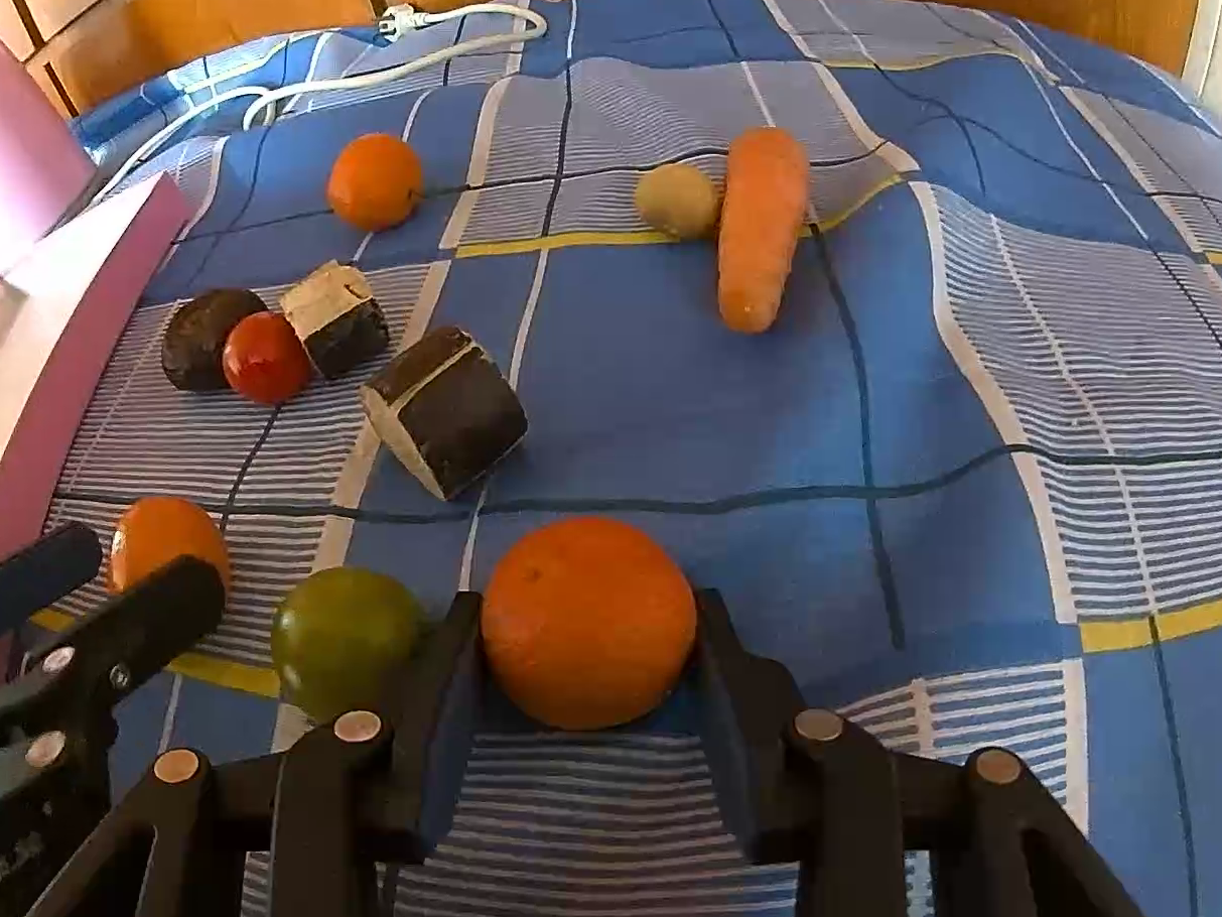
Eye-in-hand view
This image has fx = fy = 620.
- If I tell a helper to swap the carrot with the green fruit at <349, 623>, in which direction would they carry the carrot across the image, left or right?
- Left
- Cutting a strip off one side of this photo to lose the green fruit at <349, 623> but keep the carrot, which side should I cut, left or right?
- Left
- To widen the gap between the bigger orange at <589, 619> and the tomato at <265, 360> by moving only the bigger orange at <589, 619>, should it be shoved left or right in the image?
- Right
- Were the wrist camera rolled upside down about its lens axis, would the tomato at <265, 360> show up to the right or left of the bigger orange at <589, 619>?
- Right
